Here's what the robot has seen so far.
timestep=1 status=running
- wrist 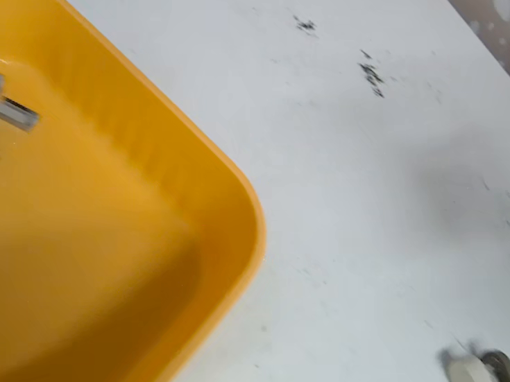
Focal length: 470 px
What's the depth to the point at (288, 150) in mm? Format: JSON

{"answer_mm": 405}

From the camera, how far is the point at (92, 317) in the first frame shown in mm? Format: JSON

{"answer_mm": 272}

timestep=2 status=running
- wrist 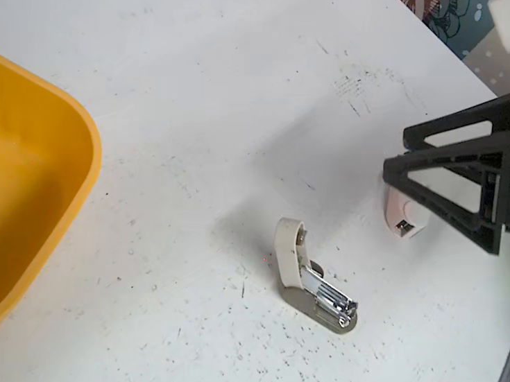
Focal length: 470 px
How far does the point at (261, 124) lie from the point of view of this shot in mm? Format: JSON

{"answer_mm": 450}

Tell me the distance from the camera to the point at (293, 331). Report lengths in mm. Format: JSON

{"answer_mm": 366}

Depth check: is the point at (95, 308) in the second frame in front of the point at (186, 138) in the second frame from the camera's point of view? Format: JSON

{"answer": true}

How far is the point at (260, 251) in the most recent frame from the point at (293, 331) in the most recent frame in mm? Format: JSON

{"answer_mm": 63}

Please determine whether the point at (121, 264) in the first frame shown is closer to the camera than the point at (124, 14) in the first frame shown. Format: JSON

{"answer": true}

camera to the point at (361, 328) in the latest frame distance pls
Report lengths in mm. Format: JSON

{"answer_mm": 390}

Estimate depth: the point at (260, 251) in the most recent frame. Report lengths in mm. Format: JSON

{"answer_mm": 385}

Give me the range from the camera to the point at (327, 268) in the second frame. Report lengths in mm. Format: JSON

{"answer_mm": 405}

